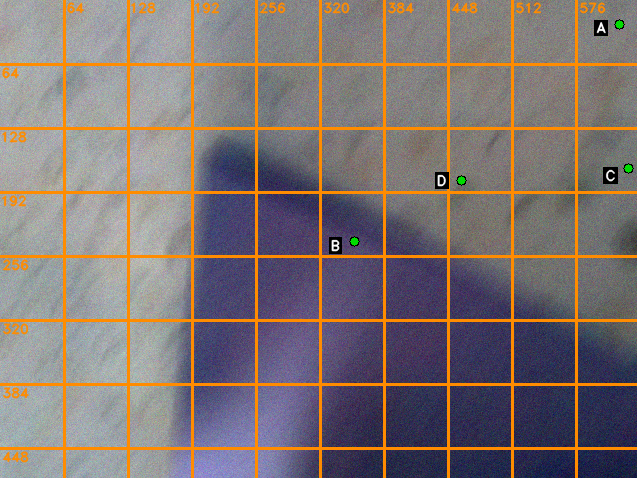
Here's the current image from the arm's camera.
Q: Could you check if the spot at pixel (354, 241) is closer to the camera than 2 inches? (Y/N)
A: N.
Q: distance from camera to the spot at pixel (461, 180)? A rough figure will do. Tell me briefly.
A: Roughly 3 inches.
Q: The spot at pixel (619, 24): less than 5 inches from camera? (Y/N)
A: Y.
